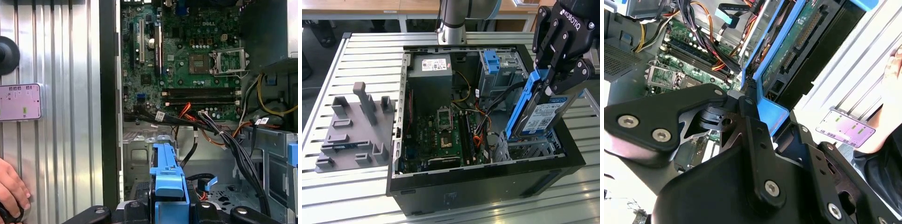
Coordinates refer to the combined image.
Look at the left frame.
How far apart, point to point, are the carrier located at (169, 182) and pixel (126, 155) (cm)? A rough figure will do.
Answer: 32
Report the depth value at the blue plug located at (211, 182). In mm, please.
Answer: 257
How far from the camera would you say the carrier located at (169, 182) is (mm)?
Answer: 123
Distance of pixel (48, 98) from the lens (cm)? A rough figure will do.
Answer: 44
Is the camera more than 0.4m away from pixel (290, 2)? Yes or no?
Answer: No
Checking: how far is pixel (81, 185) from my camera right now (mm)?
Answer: 444
